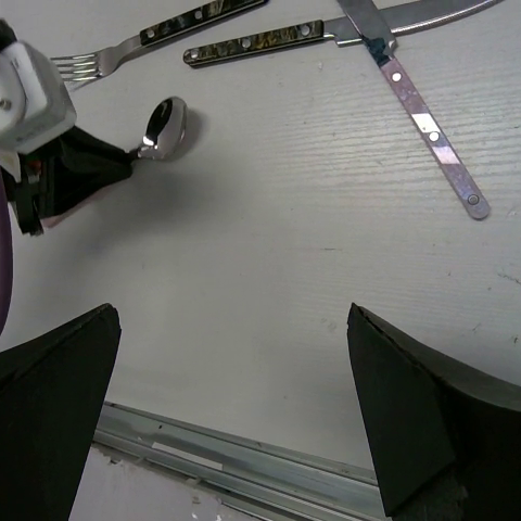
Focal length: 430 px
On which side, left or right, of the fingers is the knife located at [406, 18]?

Right.

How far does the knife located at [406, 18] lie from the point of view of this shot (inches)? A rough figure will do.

About 11 inches.

